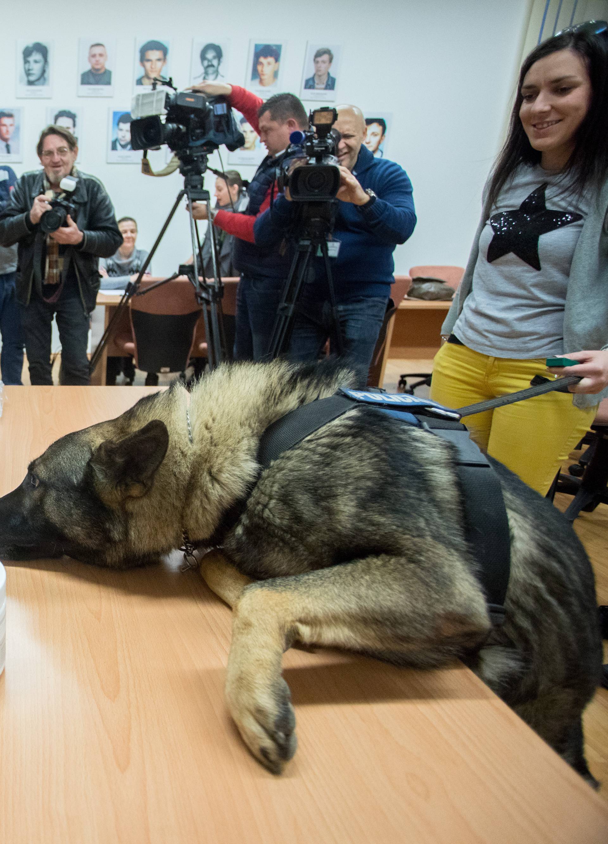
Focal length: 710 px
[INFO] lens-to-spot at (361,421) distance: 1.48 metres
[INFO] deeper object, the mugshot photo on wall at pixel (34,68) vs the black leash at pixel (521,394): The mugshot photo on wall
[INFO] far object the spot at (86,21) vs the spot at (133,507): The spot at (86,21)
